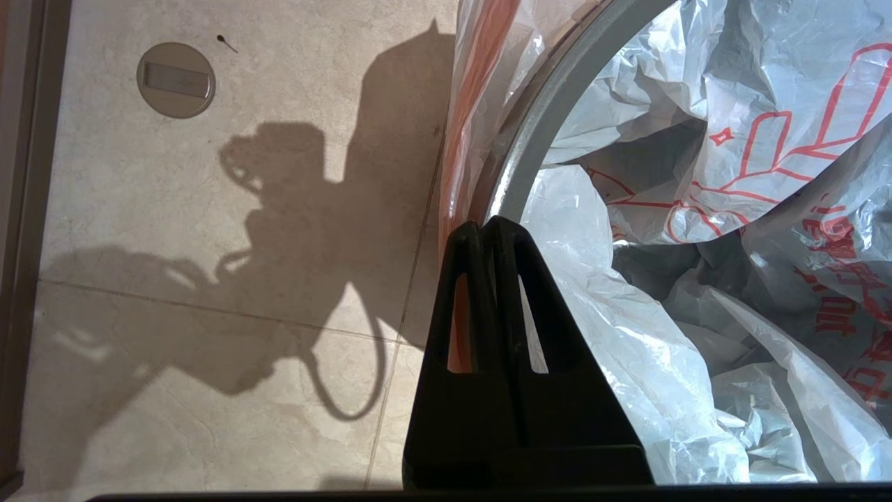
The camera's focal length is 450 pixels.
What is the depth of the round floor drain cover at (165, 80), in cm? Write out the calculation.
Physical size ≈ 5.8 cm
Edges: (137, 80), (214, 80)
Apparent size = 214 - 137 = 77 px
Depth = focal length · physical size / apparent size = 450 · 5.8 / 77 = 33.9 cm
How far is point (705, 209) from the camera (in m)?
0.223
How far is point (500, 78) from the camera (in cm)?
13.6
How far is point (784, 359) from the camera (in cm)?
21.4
